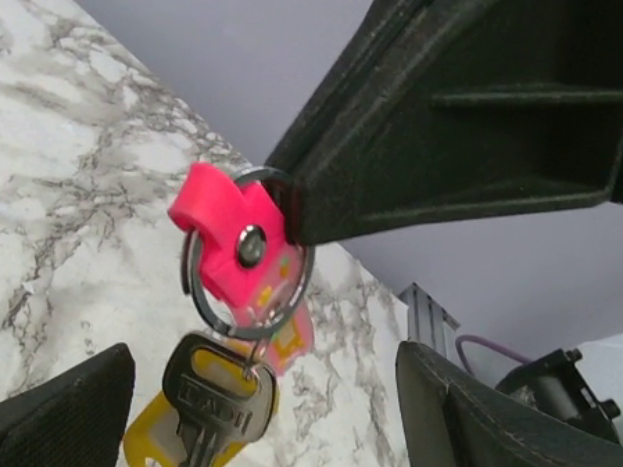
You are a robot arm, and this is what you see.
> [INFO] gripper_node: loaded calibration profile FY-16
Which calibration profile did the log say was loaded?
Profile FY-16
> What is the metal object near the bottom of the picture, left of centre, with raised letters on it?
It looks like the head of a metal key.
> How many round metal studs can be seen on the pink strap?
There is one round metal stud visible on the strap.
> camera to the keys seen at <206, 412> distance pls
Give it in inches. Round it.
roughly 5 inches
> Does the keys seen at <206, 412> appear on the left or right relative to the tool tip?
left
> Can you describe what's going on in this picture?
A black gripper is holding a metal ring with a bright pink strap and a key hanging from it. Beneath them is a white surface with grey marble veining. Past its edge there is a plain grey area, with a dark device and a purple cable off to the right.
